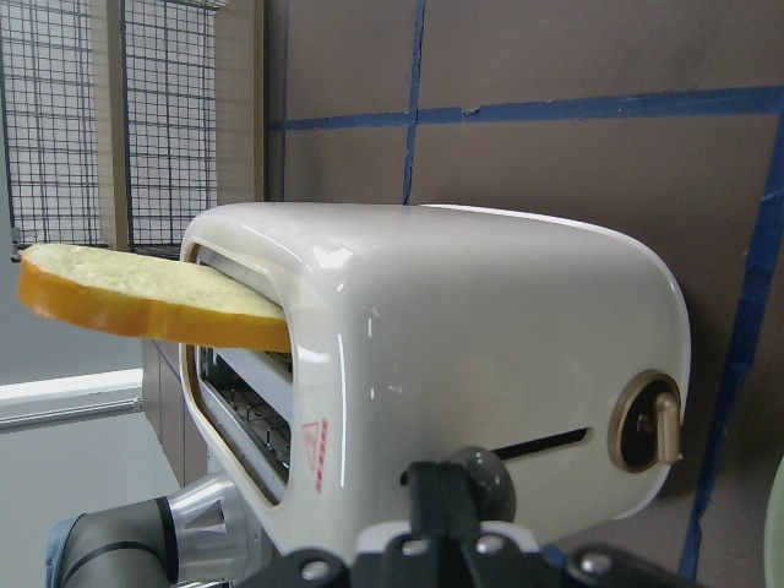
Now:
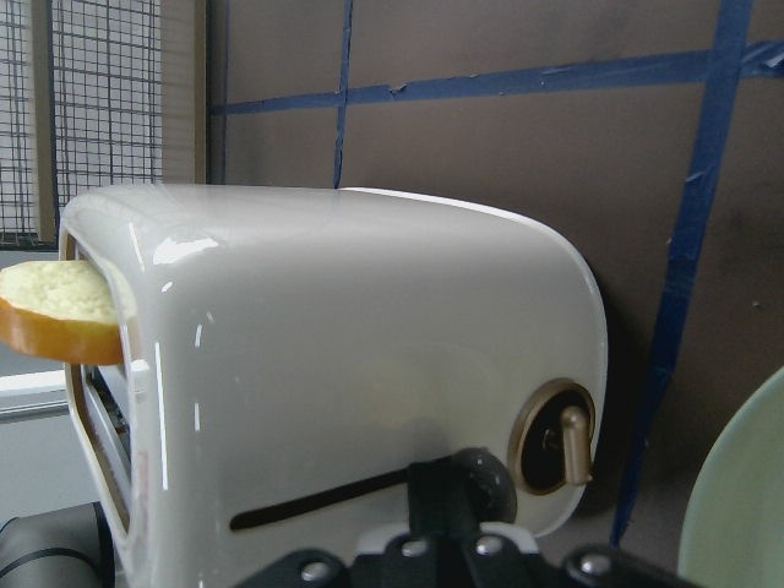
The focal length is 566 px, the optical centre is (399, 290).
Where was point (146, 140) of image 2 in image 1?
[201, 154]
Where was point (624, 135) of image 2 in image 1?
[701, 158]
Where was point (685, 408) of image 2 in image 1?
[762, 400]
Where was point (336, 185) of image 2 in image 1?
[406, 201]
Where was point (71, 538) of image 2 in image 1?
[139, 532]
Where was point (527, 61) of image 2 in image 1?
[604, 90]
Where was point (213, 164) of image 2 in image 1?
[271, 177]
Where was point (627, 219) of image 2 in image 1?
[705, 233]
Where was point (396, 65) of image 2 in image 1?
[469, 89]
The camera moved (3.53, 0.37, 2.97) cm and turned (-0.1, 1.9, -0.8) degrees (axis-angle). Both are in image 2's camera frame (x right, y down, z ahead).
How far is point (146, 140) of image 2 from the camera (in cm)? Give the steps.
In image 1: (201, 154)
Lens distortion: small
Without the rotation = (201, 154) rotated by (0.1, -1.9, 0.8) degrees = (182, 148)
Shift in x = 182 - 146 = 36 px
Pixels from centre = 182 - 399 = -217 px
Depth = (focal length * move right - pixels from centre * move ahead) / shift = (566 * 3.53 - (-217) * 2.97) / 36 = (1997.98 - (-644.49)) / 36 = 2642.47 / 36 = 73.4 cm
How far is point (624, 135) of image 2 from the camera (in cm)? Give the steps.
In image 1: (701, 158)
Lens distortion: small
Without the rotation = (701, 158) rotated by (0.1, -1.9, 0.8) degrees = (679, 163)
Shift in x = 679 - 624 = 55 px
Pixels from centre = 679 - 399 = 280 px
Depth = (focal length * move right - pixels from centre * move ahead) / shift = (566 * 3.53 - 280 * 2.97) / 55 = (1997.98 - 831.6) / 55 = 1166.38 / 55 = 21.2 cm
